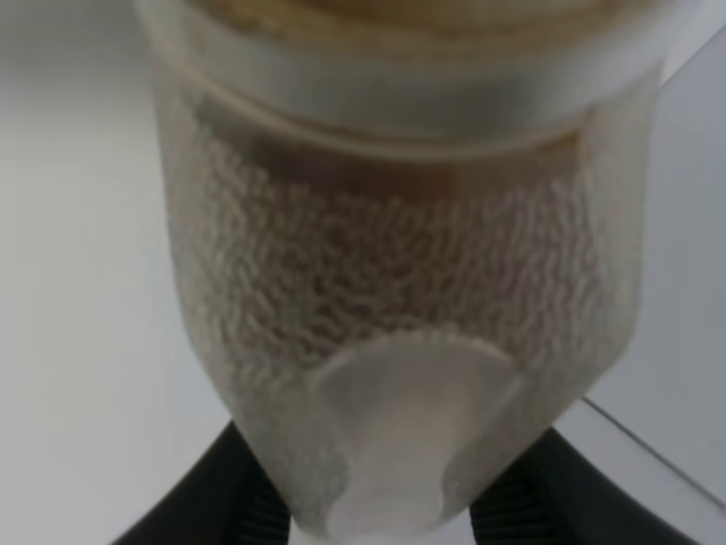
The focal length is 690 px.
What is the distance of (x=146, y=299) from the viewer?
271 mm

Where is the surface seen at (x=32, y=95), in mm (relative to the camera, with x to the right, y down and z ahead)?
(-93, -50, 196)

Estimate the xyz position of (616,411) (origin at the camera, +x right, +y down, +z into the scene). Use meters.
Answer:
(0.122, 0.067, 0.338)

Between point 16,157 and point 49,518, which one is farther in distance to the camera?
point 49,518

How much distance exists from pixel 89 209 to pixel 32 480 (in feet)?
0.429

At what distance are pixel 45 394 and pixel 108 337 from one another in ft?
0.100

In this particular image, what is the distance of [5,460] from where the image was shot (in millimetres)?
270

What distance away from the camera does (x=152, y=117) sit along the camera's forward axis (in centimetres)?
22.8

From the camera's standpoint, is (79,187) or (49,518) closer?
(79,187)

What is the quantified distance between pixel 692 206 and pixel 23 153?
260 mm

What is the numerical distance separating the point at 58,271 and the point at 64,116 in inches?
2.24

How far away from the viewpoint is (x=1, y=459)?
26.8cm

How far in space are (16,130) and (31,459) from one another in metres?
0.145

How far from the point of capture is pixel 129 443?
316mm

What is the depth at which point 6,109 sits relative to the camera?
192 millimetres

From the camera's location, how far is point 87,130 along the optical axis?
214 mm

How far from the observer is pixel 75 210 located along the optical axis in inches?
8.92

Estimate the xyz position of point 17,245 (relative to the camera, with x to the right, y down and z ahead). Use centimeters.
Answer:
(-10.9, -0.9, 21.9)

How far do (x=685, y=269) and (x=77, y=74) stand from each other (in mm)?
257

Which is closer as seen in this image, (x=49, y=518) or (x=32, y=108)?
(x=32, y=108)

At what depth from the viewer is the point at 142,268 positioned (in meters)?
0.261
